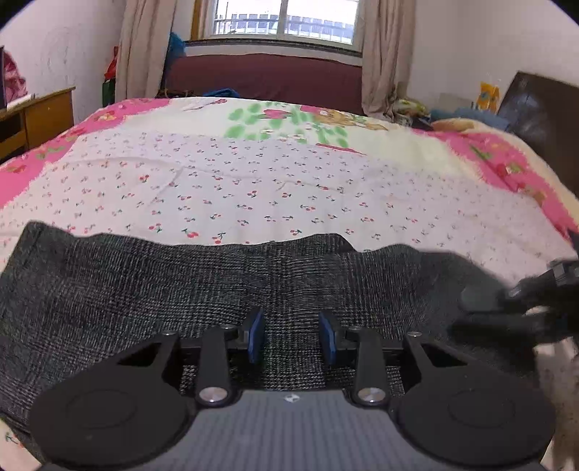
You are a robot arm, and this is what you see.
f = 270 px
Where along the depth axis is the bed cover at 253,174, counting from the camera? In cm, please. A rough figure will do. Number only. Answer absent if you can't see it.

40

How far is point 393,129 from me, looking through this camera? In cm, please. A rough figure will do. Number only.

89

